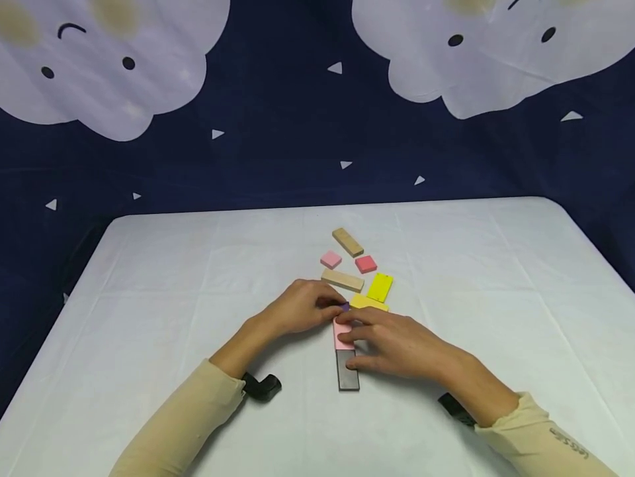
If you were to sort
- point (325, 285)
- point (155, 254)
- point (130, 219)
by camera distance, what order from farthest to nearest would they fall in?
point (130, 219)
point (155, 254)
point (325, 285)

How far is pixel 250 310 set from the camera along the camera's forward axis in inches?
21.38

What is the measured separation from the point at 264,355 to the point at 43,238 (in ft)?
1.697

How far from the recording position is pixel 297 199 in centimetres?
72.1

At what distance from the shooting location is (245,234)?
0.669m

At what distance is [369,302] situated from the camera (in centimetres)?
54.6

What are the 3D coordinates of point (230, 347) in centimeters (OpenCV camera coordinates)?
(-12.0, 16.7, 42.0)

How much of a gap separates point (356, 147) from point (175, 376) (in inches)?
21.40

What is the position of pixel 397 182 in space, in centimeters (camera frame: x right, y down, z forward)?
(17.1, -13.4, 69.6)

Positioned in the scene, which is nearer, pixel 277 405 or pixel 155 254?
pixel 277 405

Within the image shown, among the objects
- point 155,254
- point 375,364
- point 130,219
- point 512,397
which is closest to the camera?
point 512,397

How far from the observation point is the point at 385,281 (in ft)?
1.886

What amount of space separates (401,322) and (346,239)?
23.6 cm

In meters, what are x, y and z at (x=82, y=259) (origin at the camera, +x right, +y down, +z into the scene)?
(-0.502, 0.051, 0.614)

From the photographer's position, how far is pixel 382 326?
430mm

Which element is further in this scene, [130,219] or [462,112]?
[130,219]

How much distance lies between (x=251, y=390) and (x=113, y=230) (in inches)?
20.56

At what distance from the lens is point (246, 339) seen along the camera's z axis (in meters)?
0.425

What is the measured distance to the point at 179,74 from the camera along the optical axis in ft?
1.495

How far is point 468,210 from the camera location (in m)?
0.718

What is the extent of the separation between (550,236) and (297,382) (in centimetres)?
56.9

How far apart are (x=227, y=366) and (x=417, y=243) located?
0.441 metres
